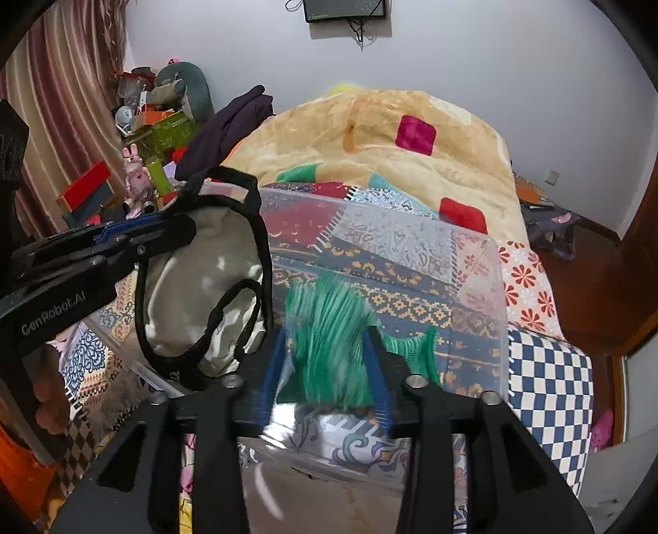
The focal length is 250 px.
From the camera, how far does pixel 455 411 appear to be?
0.221 ft

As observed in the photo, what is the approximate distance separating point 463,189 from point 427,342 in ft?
1.28

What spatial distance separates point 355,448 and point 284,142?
0.63m

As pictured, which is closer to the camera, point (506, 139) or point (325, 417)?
point (325, 417)

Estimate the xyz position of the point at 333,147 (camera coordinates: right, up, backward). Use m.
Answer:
(0.028, 0.277, -0.517)

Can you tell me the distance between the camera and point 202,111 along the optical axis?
1.27 metres

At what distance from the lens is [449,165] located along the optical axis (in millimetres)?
444

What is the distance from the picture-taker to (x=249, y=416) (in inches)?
2.60

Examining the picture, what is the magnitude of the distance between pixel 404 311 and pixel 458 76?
1.33 meters

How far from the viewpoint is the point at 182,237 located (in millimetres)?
131

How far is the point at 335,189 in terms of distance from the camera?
0.35 meters

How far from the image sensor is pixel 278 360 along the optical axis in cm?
9.8

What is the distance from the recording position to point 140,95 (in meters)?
1.08

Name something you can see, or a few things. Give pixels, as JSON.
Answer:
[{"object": "green knitted cloth", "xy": [329, 329]}, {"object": "clear box", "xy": [473, 296]}]

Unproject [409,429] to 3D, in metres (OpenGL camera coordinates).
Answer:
(0.027, -0.048, -0.063)

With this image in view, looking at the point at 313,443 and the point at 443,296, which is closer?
the point at 313,443

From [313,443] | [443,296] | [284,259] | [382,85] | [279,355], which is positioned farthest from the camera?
[382,85]

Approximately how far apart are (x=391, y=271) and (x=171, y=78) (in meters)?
1.85
